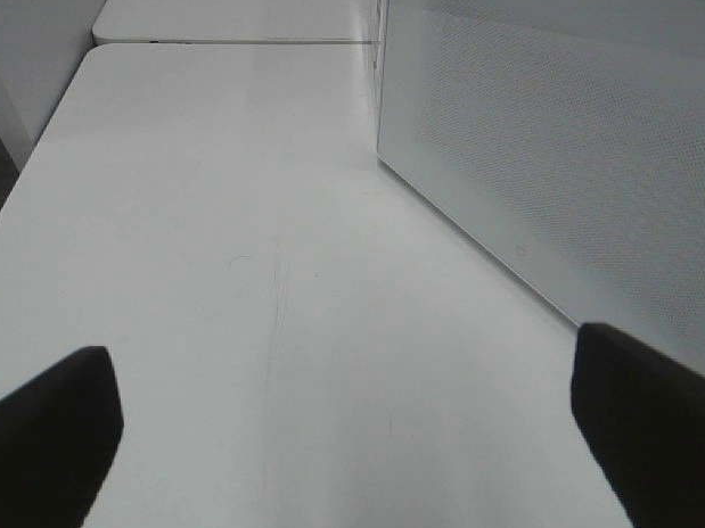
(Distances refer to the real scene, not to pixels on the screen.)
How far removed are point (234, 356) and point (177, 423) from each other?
59mm

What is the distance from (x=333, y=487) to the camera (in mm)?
358

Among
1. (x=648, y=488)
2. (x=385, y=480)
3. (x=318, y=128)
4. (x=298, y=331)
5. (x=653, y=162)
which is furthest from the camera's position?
(x=318, y=128)

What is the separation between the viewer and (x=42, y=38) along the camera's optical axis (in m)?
0.591

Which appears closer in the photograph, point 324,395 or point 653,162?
point 653,162

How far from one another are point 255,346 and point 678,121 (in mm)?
306

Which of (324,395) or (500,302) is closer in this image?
(324,395)

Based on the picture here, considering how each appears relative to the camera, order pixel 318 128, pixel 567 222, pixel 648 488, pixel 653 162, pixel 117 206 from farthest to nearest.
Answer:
1. pixel 318 128
2. pixel 117 206
3. pixel 567 222
4. pixel 653 162
5. pixel 648 488

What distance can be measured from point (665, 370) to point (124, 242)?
0.462 m

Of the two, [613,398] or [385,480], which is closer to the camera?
[613,398]

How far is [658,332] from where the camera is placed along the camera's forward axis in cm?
37.6

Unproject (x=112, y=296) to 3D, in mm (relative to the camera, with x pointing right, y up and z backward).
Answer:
(-190, -25, -448)

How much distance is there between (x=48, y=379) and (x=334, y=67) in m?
0.626

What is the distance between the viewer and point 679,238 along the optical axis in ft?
1.080

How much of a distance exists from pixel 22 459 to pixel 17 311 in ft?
1.331

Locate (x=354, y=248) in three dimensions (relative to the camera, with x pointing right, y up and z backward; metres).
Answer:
(0.002, 0.013, -0.485)

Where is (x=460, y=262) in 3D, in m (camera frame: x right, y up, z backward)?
(0.092, 0.002, -0.477)

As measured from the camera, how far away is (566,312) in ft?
1.450

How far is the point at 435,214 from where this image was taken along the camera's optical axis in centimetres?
51.4

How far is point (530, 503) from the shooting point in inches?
13.94

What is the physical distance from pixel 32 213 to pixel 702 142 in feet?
1.692

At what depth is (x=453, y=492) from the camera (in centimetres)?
35.8

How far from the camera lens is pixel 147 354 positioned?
41.5cm
